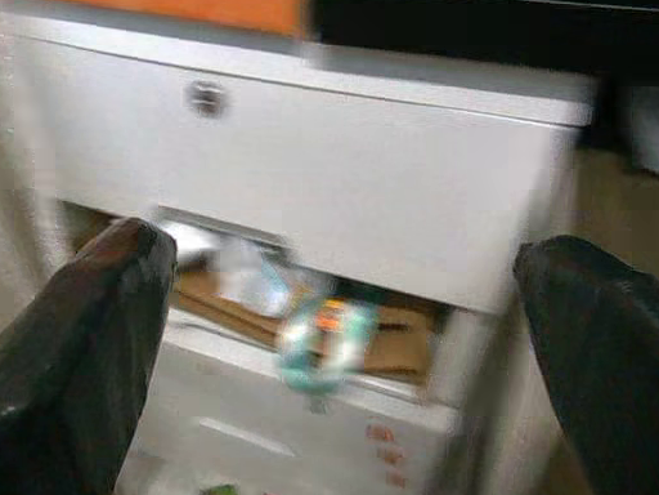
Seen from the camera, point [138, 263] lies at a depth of 7.8 cm.
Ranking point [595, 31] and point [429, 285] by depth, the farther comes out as point [429, 285].
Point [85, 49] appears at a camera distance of 32.1 cm.
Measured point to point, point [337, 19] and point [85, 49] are 16.9 cm apart.
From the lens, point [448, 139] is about 30.4 cm away.
